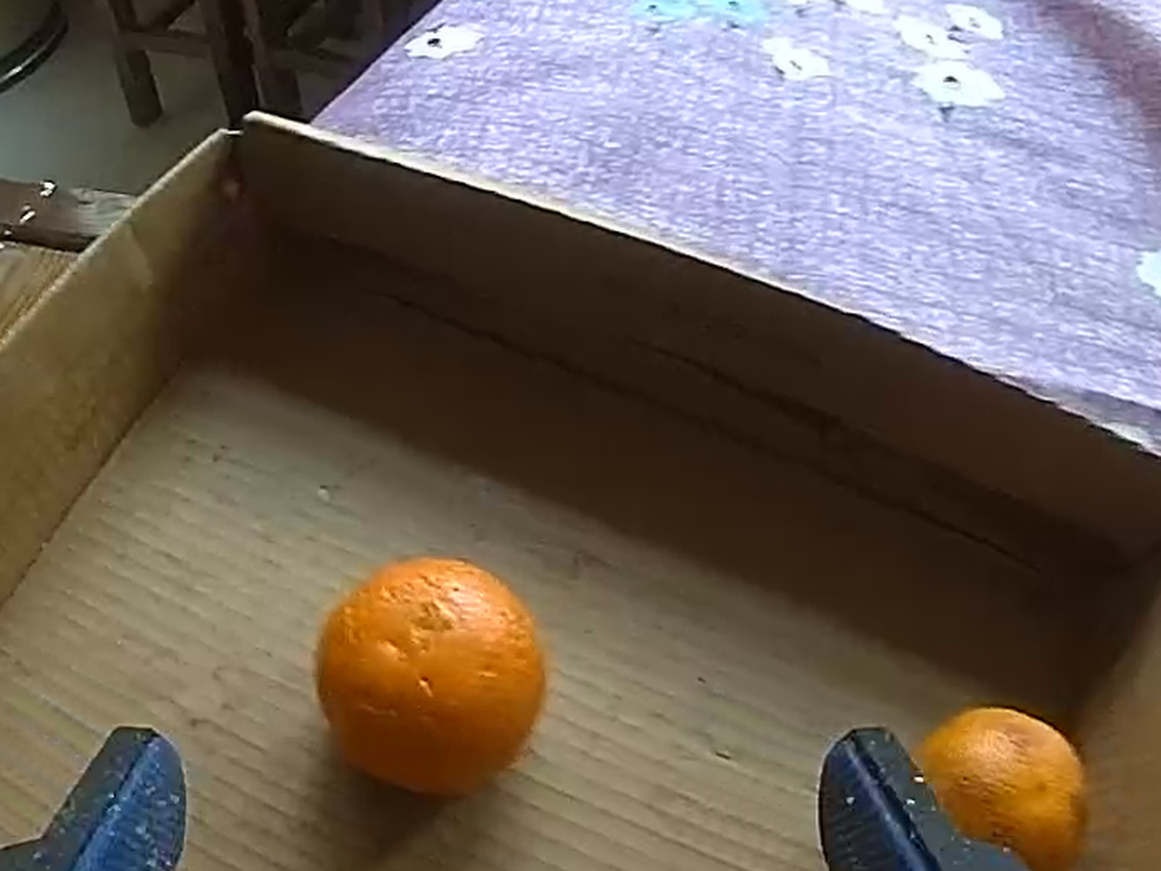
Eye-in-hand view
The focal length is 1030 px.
[request] Jaw opening for the larger?
A. 1.8 cm
B. 3.4 cm
[reply] B
[request] please estimate depth for the shallow brown cardboard tray
A. 18.0 cm
B. 10.7 cm
[reply] A
[request] Work out how far the purple flowered bedcover is from the camera's viewpoint.
A. 29.5 cm
B. 50.5 cm
[reply] A
